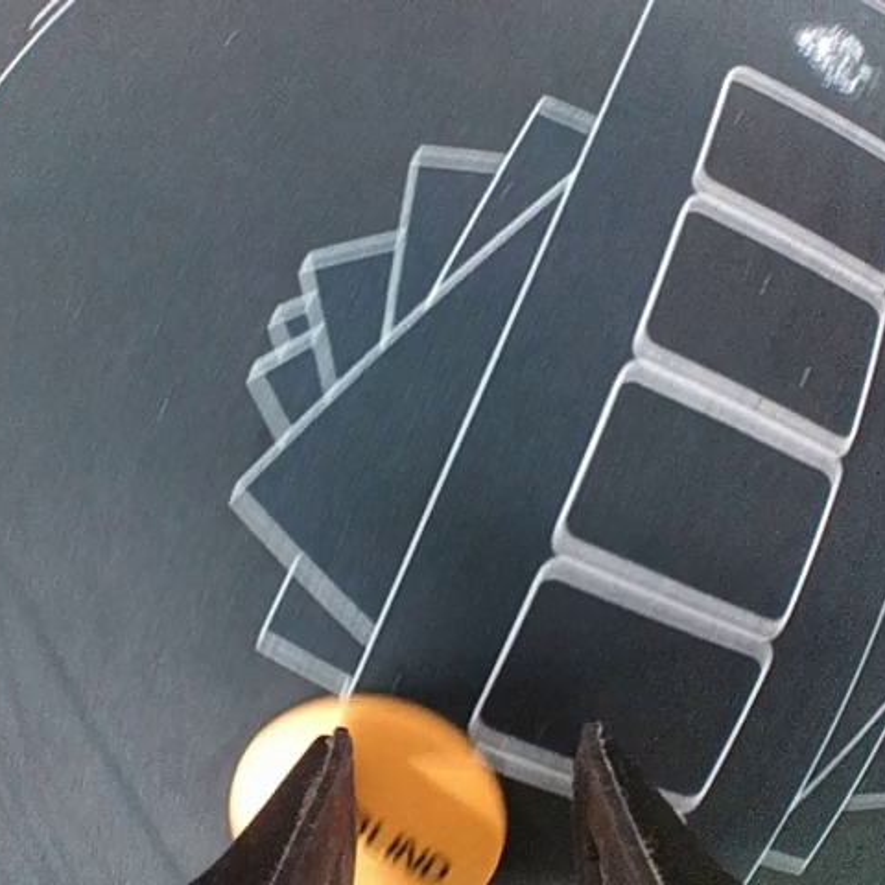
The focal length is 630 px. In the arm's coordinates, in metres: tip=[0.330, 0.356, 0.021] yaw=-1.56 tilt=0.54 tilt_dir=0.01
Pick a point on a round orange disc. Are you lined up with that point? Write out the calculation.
Round orange disc: at (410, 808)
Where the gripper would land: (467, 764)
Offset right in the image ≈ -0.010 m
Offset up in the image ≈ -0.009 m
Image right, in the arm's axes = (cos(yaw), sin(yaw)) = (cos(-1.56), sin(-1.56)) = (0.011, -1.000)
Image up, in the arm's axes = (-sin(yaw), cos(yaw)) = (1.000, 0.011)
Move = offset right × image right + offset up × image up = -0.010 × (0.011, -1.000) + (-0.009) × (1.000, 0.011) = (-0.009, 0.010) m
Target = tip + move = (0.330, 0.356) + (-0.009, 0.010) = (0.321, 0.366) m
Length of the move = √((-0.009)² + 0.010²) = 0.013 m
Lined up (within 0.02 m)? 0.013 < 0.02, so yes
